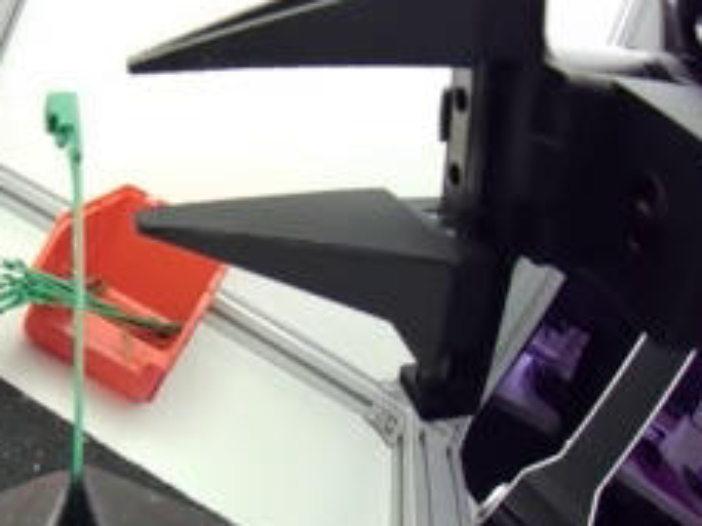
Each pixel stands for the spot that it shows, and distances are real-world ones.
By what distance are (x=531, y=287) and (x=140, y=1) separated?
58.0 cm

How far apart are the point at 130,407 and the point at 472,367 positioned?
17.44 inches

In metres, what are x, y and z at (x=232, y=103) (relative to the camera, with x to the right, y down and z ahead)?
(-0.136, -0.193, 0.825)

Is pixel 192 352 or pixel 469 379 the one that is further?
pixel 192 352

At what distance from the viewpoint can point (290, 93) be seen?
0.82 meters

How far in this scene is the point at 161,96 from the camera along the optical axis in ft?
2.71

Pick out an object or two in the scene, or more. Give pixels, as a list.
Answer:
- red box (133, 290)
- tie (75, 327)

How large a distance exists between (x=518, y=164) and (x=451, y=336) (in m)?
0.05

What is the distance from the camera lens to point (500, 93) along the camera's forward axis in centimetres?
16.3

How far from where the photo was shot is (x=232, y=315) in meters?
0.85

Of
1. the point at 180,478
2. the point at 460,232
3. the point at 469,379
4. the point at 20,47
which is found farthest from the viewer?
the point at 20,47

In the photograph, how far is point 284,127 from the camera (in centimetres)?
83.0

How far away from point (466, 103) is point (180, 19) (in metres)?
0.72

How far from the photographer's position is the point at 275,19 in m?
0.14

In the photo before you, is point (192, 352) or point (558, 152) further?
point (192, 352)

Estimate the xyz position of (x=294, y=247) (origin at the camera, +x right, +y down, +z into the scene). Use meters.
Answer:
(-0.013, -0.004, 0.165)

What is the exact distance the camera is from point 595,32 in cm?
79.6

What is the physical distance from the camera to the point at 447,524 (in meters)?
0.66
